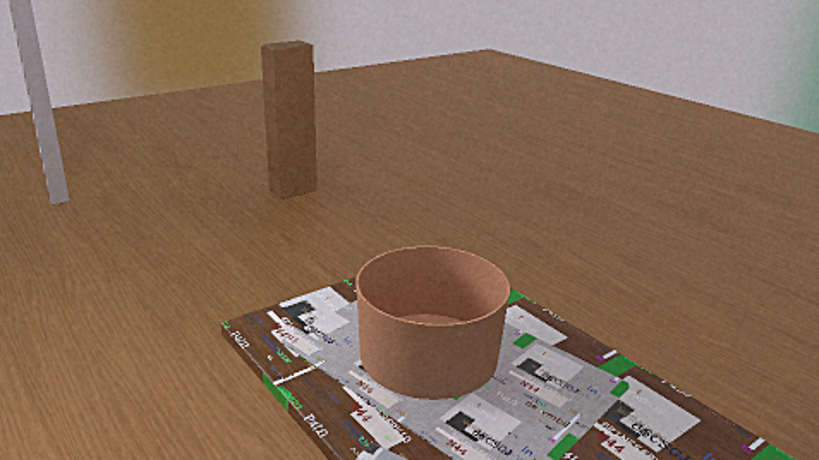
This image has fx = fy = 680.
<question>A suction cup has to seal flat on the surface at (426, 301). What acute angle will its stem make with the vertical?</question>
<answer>approx. 87°</answer>
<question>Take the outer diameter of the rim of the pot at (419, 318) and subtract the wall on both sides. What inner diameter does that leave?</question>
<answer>approx. 238 mm</answer>
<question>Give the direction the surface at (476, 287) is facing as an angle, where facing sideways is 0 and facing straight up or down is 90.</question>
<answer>approx. 3°</answer>
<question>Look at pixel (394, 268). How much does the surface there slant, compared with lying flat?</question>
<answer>approx. 87°</answer>
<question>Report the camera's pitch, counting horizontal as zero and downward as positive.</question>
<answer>approx. 26°</answer>
